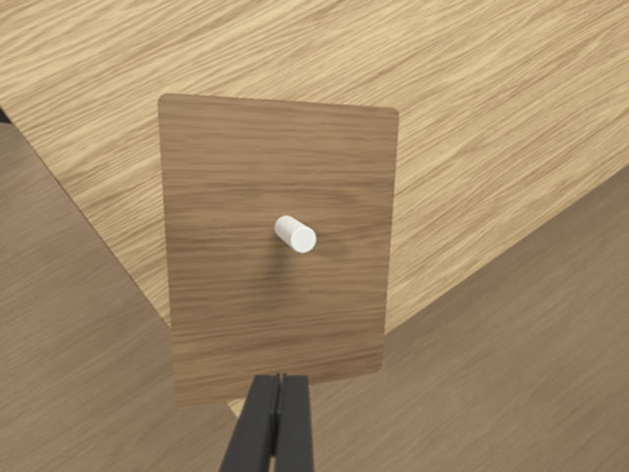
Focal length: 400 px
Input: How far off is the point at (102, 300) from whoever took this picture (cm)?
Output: Somewhere near 111.7 cm.
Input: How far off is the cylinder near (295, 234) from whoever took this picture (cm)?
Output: Somewhere near 37.6 cm.
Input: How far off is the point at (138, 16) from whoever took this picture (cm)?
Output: Somewhere near 35.3 cm.
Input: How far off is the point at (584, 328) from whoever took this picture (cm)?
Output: Somewhere near 184.8 cm.
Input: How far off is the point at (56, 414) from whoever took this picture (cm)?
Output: Somewhere near 114.3 cm.
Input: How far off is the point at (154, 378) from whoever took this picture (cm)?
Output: Somewhere near 121.6 cm.
